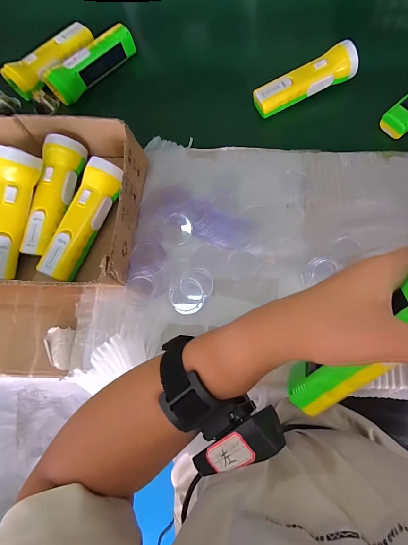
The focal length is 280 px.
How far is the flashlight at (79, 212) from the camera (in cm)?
38.0
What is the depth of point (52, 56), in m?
0.449
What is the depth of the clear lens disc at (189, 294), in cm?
37.7
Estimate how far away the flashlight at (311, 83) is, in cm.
44.2
